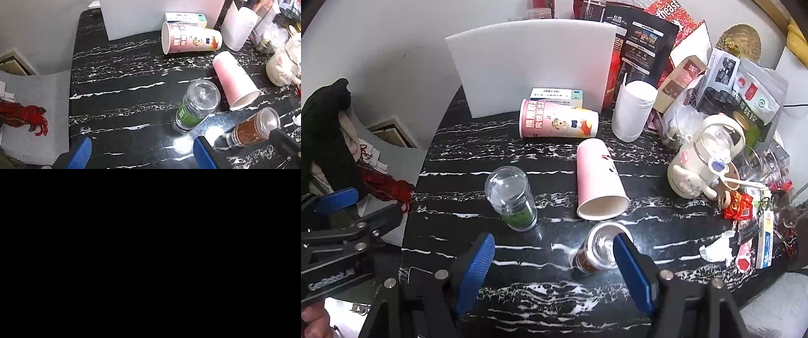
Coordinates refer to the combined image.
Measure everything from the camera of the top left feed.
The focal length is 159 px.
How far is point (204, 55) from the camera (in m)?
0.433
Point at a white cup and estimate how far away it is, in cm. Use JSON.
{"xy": [239, 28], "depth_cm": 37.0}
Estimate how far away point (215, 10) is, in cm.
39.3
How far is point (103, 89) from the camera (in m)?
0.396
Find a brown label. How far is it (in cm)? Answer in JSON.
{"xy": [254, 129], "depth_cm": 23.7}
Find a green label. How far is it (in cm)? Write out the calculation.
Position in the image: (188, 116)
Endpoints: (177, 110), (197, 125)
Size in the image = sqrt((197 - 177)^2 + (125 - 110)^2) = 25 px
Real size ≈ 4.6 cm
Distance = focal length * real size / size in the image = 159 * 4.6 / 25 = 29.3 cm
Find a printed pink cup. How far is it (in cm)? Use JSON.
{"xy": [191, 37], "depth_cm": 37.6}
